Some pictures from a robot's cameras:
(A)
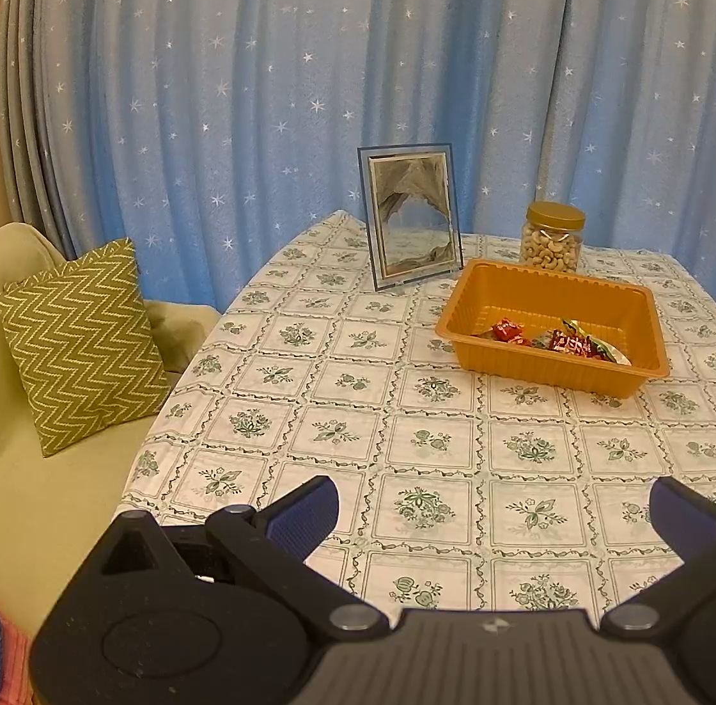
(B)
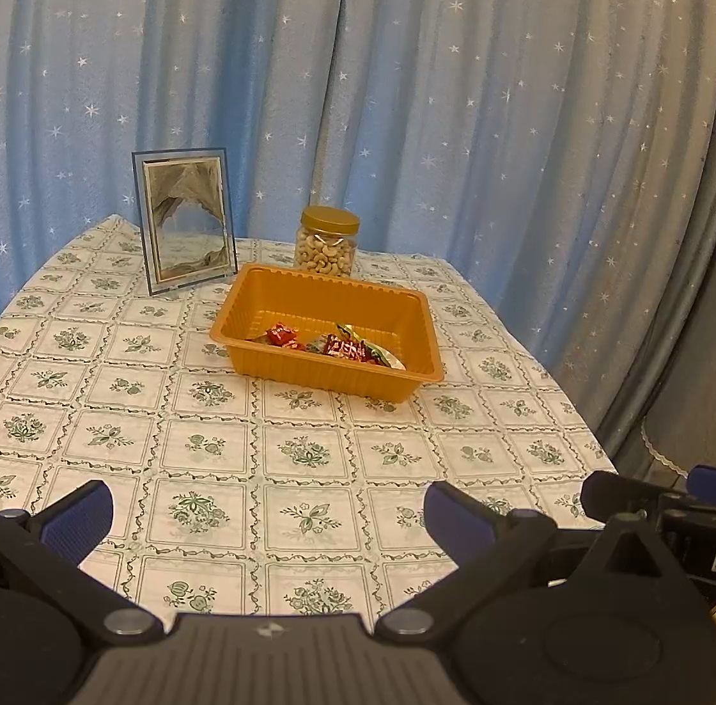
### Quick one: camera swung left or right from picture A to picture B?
right

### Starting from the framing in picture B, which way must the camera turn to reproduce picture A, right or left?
left

